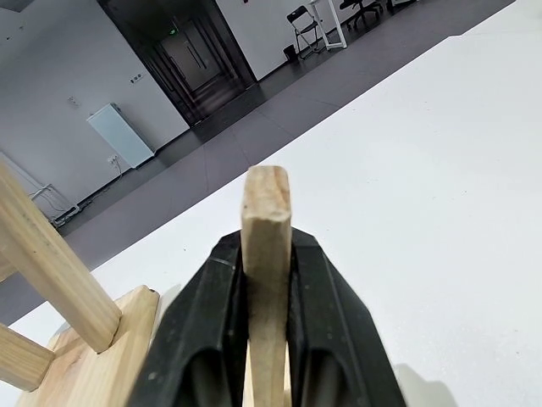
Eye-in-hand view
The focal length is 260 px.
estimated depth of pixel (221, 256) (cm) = 7.4
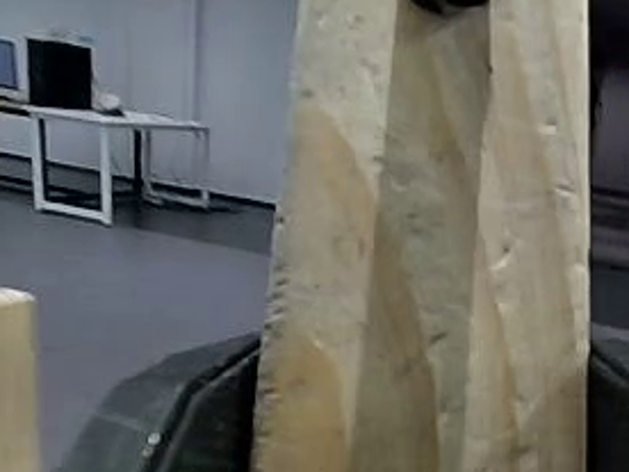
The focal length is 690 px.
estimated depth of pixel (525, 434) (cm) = 8.0
